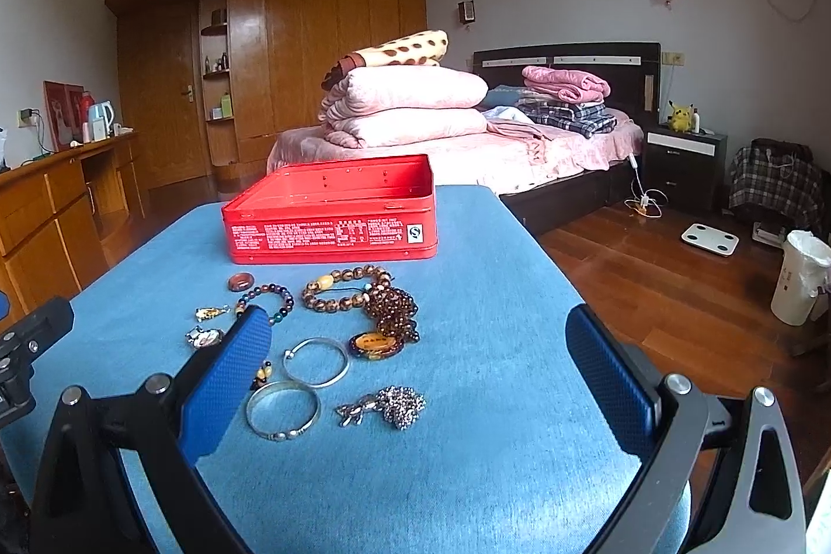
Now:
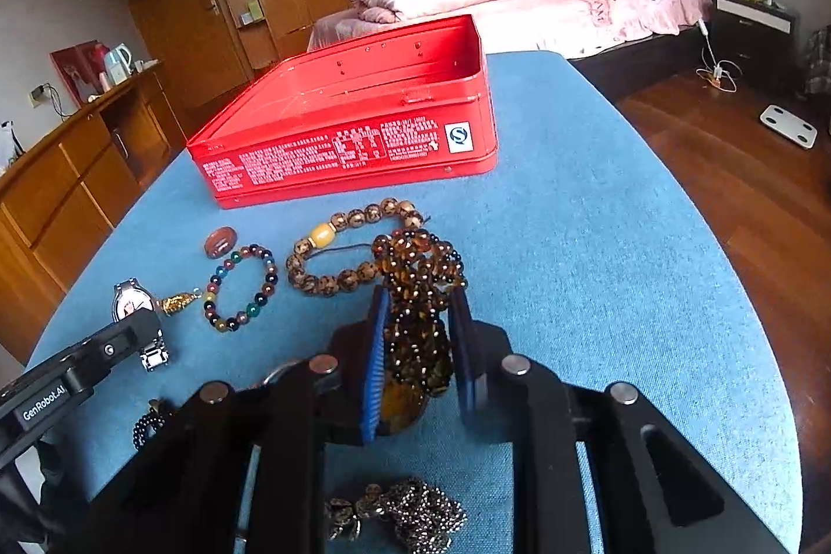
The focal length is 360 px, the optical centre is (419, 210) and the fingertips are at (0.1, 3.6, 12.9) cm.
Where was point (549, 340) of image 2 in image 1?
[465, 330]
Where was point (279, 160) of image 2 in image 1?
[294, 234]
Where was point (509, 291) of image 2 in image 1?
[442, 310]
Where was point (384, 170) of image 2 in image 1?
[363, 250]
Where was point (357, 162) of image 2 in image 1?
[347, 242]
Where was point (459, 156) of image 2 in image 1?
[414, 245]
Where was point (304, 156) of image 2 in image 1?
[313, 234]
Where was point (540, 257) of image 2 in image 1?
[461, 295]
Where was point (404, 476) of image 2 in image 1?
[386, 390]
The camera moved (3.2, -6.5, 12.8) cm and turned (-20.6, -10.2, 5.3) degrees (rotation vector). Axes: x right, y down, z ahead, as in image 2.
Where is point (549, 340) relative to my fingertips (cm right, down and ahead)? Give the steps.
In image 1: (465, 330)
Lens distortion: large, but it mostly cancels out here
Corrected for the turn = (465, 330) rotated by (20.6, 10.2, -5.3) degrees = (534, 191)
Disparity in y = 191 - 340 = -149 px
Pixels from centre = 191 - 210 = -19 px
Depth = (focal length · move down - pixels from centre · move ahead) / disparity = (360 · (-6.5) - (-19) · 12.8) / (-149) = (-2340 - (-243.2)) / (-149) = -2096.8 / (-149) = 14.1 cm
Right of the camera ≈ 5.6 cm
Down from the camera ≈ 5.7 cm
Offset = (right, down, depth) - fingertips = (5.6, 5.7, 14.1) - (0.1, 3.6, 12.9) = (5.5, 2.1, 1.2) cm
Would the fingertips close on that exact spot? no
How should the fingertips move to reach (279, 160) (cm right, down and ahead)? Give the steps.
In image 1: (294, 234)
Lens distortion: small
Corrected for the turn = (294, 234) rotated by (20.6, 10.2, -5.3) degrees = (356, 112)
Disparity in x = 356 - 279 = 77 px
Pixels from centre = 356 - 419 = -63 px
Depth = (focal length · move right - pixels from centre · move ahead) / disparity = (360 · 3.2 - (-63) · 12.8) / 77 = (1152 - (-806.4)) / 77 = 1958.4 / 77 = 25.4 cm
Right of the camera ≈ -10.5 cm
Down from the camera ≈ -3.7 cm
Offset = (right, down, depth) - fingertips = (-10.5, -3.7, 25.4) - (0.1, 3.6, 12.9) = (-10.6, -7.3, 12.5) cm
Would the fingertips close on that exact spot? no
